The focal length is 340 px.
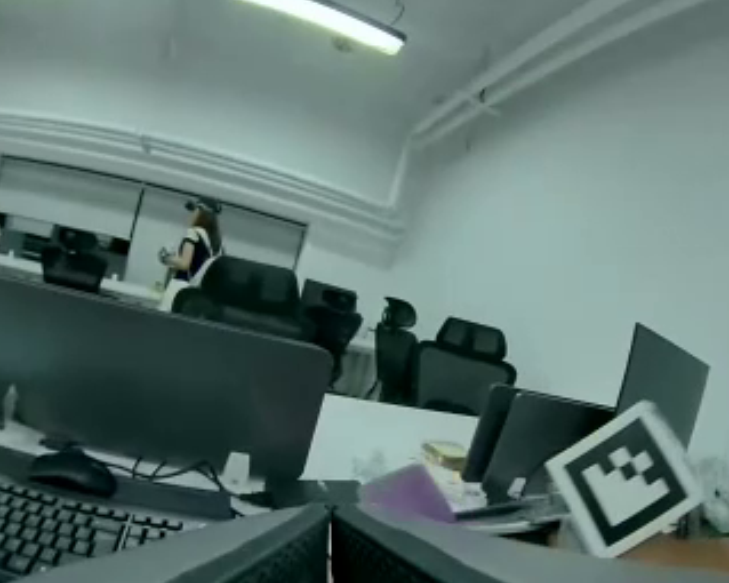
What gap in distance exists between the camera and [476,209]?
2.72 m

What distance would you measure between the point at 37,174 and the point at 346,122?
3.27m

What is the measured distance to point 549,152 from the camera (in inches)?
83.34

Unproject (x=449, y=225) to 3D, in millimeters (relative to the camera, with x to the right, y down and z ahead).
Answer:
(739, -584, 3013)

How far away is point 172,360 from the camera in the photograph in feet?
1.48

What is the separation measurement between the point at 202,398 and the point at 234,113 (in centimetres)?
319.4

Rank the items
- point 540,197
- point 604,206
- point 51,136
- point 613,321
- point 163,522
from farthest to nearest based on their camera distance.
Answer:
point 51,136 > point 540,197 > point 604,206 > point 613,321 > point 163,522

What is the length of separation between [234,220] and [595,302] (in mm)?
3181

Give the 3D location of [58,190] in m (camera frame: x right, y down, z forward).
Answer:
(-3.116, -1.156, 2.768)

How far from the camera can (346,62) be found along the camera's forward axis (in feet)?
9.49

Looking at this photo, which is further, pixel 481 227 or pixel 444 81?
pixel 444 81

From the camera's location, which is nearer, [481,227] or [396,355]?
[396,355]

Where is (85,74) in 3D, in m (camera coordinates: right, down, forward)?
(-2.521, -2.153, 2.415)

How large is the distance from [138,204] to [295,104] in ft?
6.09

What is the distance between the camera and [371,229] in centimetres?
367.6

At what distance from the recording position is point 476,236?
2.62m

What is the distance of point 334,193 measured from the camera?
10.211 ft

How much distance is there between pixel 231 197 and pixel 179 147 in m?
0.79

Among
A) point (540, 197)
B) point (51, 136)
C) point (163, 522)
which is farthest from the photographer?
point (51, 136)

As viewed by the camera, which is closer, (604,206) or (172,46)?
(604,206)

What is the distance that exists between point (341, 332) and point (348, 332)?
0.215 ft

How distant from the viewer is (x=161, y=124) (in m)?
2.72

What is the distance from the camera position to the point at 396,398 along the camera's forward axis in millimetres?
1961
